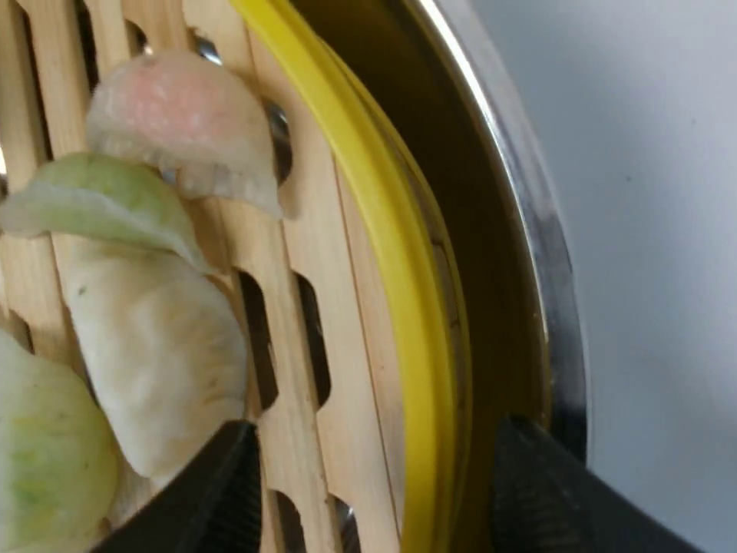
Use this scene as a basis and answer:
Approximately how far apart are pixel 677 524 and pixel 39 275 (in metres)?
0.190

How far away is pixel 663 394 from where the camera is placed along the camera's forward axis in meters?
0.207

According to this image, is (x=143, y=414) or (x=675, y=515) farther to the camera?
(x=675, y=515)

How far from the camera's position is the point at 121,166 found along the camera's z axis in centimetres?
15.6

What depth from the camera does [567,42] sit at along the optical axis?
0.671 feet

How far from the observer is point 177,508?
84 millimetres

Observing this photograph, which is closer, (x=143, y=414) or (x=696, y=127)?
(x=143, y=414)

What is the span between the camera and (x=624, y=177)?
0.205 meters

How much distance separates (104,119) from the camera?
0.506ft

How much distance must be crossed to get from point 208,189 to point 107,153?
2.4 centimetres

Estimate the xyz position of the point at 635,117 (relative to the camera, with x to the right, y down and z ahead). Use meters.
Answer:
(0.077, -0.046, 0.204)

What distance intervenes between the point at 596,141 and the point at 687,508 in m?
0.111

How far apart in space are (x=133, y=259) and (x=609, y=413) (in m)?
0.142

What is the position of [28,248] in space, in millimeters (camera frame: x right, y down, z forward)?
(-83, -7, 168)

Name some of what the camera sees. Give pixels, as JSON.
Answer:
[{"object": "pot wall", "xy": [534, 253]}]

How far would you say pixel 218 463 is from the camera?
3.79 inches

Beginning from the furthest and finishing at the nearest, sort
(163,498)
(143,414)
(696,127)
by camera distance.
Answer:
(696,127) > (143,414) > (163,498)

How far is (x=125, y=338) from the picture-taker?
0.496ft
